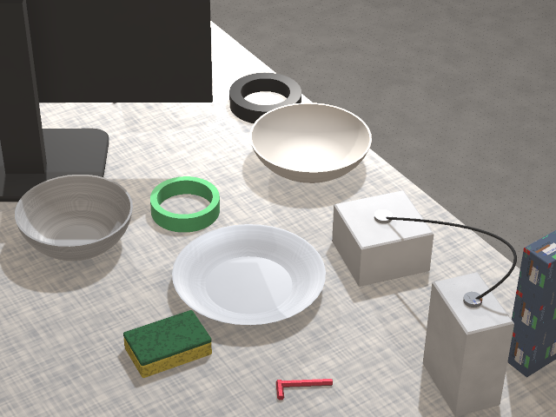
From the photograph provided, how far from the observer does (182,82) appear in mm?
1685

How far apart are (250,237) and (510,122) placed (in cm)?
157.0

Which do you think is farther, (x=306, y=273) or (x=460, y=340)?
(x=306, y=273)

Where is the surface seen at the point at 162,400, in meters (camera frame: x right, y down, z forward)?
(-0.133, 0.221, 1.416)

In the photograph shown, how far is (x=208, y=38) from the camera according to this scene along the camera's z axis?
5.390ft

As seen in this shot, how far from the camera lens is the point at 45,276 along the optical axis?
1584 millimetres

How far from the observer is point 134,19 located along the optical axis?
1623 mm

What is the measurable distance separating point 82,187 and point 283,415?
464mm

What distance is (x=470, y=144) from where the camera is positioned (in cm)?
297.4

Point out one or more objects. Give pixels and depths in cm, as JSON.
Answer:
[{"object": "bowl", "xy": [74, 216], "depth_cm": 166.8}, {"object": "plate", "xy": [248, 274], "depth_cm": 158.5}]

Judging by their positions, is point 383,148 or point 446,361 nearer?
point 446,361

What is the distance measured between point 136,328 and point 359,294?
28.9cm

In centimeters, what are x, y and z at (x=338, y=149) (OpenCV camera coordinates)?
(8.8, -8.6, 180.1)

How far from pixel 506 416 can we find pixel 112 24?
71.3cm

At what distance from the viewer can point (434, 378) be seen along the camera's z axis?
1.437 m

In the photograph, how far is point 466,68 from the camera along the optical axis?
3.252 meters

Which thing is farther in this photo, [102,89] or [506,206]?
[506,206]

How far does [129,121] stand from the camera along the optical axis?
186.7cm
